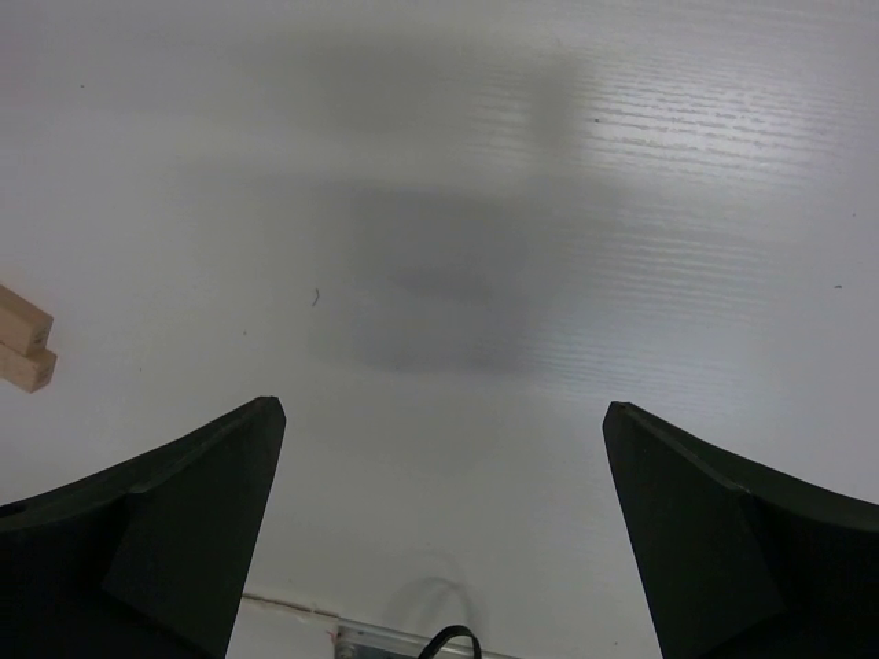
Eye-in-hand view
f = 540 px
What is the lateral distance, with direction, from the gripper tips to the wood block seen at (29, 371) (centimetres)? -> Left: 25.1 cm
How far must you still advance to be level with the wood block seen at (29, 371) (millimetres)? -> Roughly 118 mm
